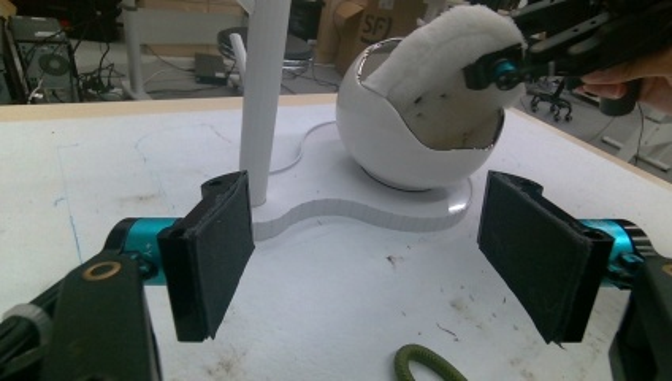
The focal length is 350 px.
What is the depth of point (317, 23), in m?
2.967
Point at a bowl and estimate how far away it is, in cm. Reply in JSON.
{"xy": [397, 150], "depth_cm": 24.9}
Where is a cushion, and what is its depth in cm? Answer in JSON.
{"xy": [442, 72], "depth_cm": 23.3}
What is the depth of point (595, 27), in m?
0.224
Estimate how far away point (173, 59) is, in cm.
230.6
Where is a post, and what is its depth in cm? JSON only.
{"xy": [265, 78], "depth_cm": 19.2}
